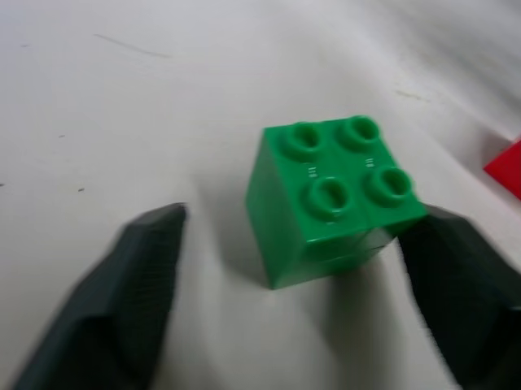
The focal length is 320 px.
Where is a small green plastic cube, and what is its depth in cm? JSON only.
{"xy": [330, 198], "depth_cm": 7.2}
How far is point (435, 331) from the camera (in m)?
0.077
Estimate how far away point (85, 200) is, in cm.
9.9
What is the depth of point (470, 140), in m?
0.146
